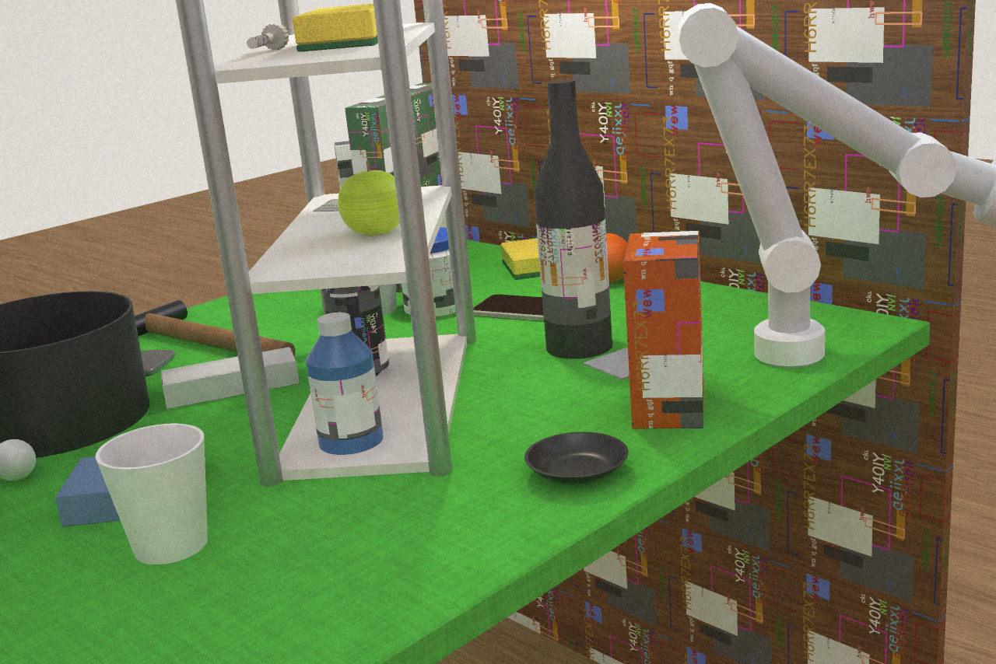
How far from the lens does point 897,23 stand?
1.25m

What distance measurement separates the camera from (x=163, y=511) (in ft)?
2.97

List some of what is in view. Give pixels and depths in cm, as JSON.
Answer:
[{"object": "sponge", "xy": [335, 28], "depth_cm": 102.1}, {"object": "bolt", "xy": [270, 37], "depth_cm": 104.8}]

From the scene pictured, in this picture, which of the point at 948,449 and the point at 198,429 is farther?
the point at 948,449

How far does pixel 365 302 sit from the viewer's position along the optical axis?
121.8 centimetres

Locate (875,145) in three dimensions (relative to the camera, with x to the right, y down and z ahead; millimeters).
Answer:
(379, -187, 1150)

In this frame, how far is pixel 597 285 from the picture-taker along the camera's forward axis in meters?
1.26

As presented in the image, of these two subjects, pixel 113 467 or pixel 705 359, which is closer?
pixel 113 467

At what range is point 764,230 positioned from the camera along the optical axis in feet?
3.83

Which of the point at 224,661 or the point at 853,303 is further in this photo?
the point at 853,303

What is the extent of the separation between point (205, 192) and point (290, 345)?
5041 mm

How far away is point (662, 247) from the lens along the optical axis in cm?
106.3

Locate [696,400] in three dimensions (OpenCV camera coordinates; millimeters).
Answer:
(185, 64, 1069)

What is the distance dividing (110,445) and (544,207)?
0.52m

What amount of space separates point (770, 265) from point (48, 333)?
804 mm

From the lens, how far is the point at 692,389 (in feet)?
3.50

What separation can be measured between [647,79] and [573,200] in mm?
376

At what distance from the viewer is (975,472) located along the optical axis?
2.47 metres
